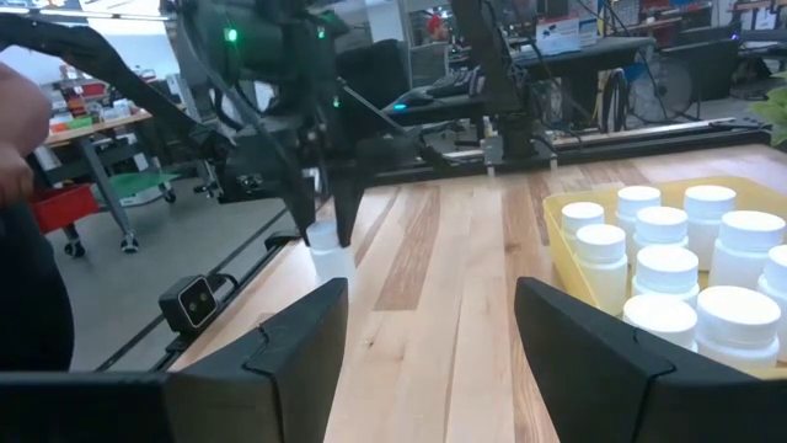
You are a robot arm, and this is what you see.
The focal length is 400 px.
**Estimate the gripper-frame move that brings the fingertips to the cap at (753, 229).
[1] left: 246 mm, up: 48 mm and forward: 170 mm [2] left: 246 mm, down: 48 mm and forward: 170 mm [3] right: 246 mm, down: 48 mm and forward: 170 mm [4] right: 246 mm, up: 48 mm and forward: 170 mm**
3

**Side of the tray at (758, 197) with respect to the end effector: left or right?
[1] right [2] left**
1

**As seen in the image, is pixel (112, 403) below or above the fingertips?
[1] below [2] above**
1

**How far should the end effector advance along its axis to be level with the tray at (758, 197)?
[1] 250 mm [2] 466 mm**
1

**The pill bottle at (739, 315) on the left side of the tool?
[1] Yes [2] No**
2

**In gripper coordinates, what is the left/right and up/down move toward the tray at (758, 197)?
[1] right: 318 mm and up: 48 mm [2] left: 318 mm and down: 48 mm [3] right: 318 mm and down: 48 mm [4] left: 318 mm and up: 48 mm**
3

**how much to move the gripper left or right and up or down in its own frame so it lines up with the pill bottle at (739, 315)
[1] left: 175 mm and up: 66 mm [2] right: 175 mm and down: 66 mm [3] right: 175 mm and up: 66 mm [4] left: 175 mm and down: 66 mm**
2

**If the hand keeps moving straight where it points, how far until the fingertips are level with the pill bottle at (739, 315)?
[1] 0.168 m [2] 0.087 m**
2

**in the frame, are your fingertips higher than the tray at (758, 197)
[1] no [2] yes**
1

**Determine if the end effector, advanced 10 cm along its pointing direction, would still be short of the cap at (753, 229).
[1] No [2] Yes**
2

